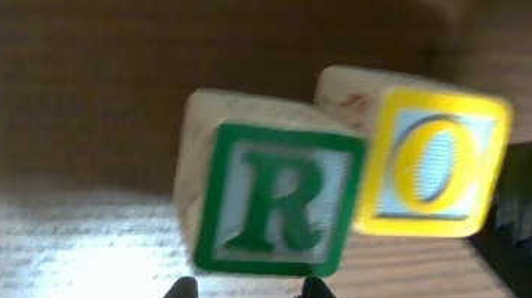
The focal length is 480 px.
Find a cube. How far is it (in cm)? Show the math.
Position in the image: (433, 126)
Edge pixels: (392, 233), (418, 77)
Apparent span = √((418 − 392)² + (233 − 77)²) = 158 px
True span ≈ 3.1 cm
Distance = focal length × true span ÷ apparent span = 480 × 3.1 ÷ 158 = 9.4 cm
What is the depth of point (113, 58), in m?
0.103
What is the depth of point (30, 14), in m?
0.097
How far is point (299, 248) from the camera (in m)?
0.091
